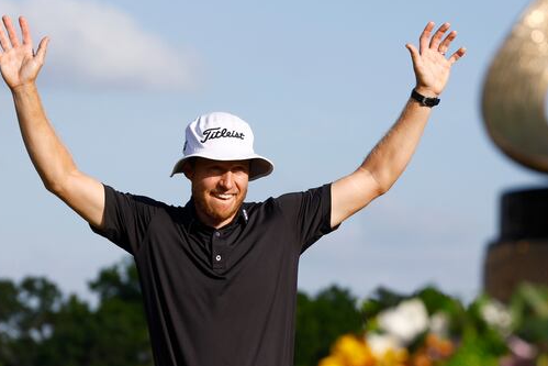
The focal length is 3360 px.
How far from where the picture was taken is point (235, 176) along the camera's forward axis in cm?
1359

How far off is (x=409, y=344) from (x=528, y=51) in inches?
70.0

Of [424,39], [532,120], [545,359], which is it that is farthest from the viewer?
[424,39]

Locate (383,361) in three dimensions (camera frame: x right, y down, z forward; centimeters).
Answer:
(28, 45, 843)

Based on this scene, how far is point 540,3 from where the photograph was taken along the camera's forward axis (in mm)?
10212

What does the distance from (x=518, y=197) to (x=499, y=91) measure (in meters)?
0.45

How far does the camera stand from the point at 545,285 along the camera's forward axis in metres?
9.40

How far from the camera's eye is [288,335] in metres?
13.5

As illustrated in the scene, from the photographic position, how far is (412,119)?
13.0m

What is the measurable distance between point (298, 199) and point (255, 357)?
1069 mm

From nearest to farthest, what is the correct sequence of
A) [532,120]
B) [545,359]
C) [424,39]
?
[545,359], [532,120], [424,39]

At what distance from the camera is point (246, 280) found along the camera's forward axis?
13.4 metres

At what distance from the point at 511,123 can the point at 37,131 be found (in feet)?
12.8

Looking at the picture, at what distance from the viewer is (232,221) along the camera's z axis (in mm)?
13844

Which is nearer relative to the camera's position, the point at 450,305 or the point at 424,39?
the point at 450,305

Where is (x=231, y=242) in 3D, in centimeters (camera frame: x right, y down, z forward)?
(-17, 24, 1362)

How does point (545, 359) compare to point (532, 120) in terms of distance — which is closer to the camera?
point (545, 359)

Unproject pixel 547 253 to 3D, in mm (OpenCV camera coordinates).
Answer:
(772, 198, 9466)

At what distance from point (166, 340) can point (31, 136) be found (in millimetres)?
995

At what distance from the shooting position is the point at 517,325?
8.11 meters

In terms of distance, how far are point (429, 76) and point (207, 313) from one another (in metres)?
1.40

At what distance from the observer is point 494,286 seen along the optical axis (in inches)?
384
